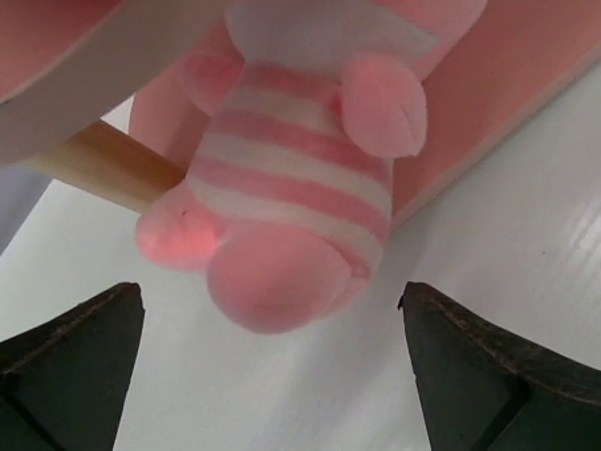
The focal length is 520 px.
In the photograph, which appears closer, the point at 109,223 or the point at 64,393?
the point at 64,393

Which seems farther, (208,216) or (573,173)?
(573,173)

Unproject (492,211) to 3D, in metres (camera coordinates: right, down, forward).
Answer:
(0.086, -0.006, 0.233)

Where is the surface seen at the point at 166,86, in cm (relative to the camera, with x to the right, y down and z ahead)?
(-7.3, -7.5, 28.1)

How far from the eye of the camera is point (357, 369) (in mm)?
238

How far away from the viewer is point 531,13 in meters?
0.219

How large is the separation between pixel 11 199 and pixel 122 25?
12.06 inches

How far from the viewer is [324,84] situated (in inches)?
6.70

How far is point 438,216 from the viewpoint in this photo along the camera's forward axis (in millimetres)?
241

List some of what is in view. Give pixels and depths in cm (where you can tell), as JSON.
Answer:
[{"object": "shelved pig", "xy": [288, 187]}, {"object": "shelf", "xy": [49, 55], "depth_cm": 7.9}, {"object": "post", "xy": [102, 165], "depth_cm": 20.7}]

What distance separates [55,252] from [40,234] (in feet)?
0.066

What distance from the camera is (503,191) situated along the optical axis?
0.233 metres

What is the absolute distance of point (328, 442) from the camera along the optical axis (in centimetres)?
23.5

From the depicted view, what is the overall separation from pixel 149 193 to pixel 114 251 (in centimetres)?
8.8

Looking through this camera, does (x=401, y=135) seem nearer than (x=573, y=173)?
Yes

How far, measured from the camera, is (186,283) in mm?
284

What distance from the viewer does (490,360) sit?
8.7 centimetres

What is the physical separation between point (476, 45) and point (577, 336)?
12.8 cm
